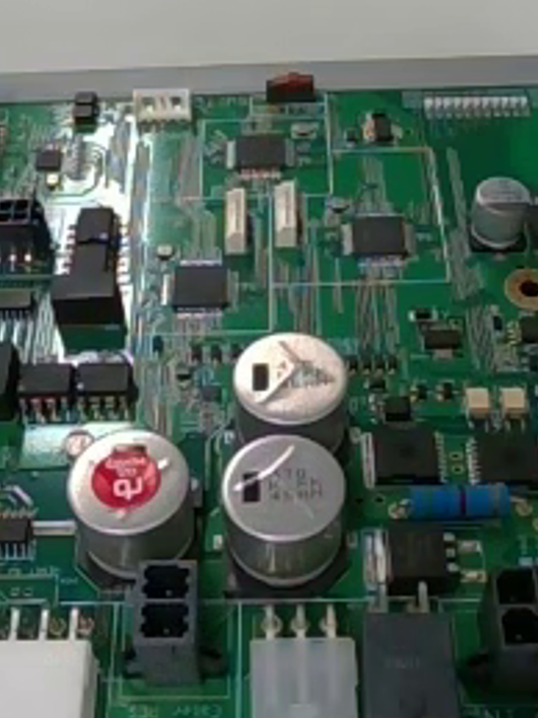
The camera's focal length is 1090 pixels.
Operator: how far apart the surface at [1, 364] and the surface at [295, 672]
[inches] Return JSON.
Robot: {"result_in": 2.9}
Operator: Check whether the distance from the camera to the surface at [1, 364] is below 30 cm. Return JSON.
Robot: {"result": true}
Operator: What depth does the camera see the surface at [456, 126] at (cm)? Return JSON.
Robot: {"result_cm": 22.4}
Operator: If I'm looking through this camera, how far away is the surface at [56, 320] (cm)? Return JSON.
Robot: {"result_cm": 19.4}
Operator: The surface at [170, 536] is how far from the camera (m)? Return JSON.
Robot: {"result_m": 0.155}
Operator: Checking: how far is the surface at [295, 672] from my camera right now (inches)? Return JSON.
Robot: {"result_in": 5.6}
